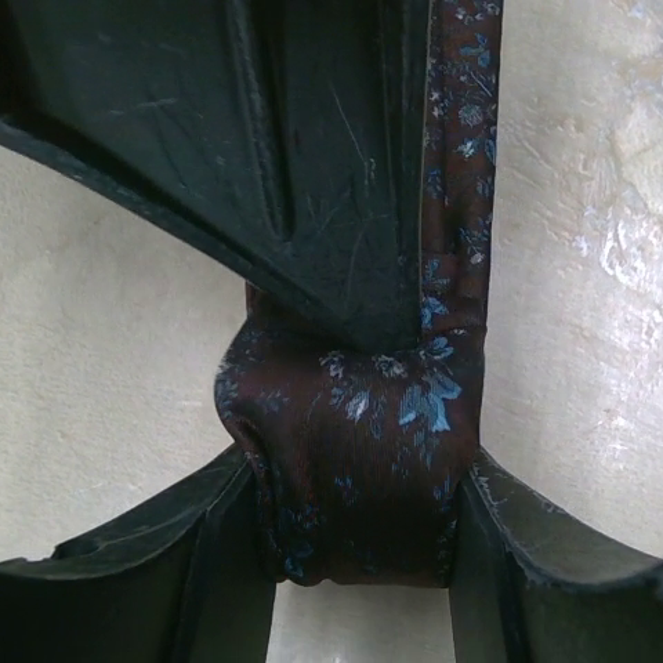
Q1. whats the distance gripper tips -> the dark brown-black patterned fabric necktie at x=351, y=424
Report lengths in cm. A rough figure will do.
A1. 4

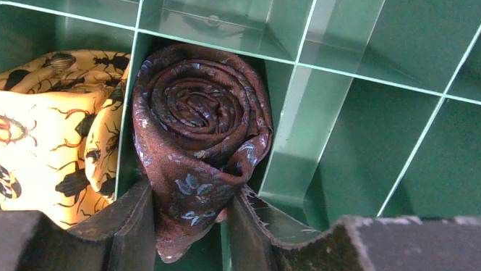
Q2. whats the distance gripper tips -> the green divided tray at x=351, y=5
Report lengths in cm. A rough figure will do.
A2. 13

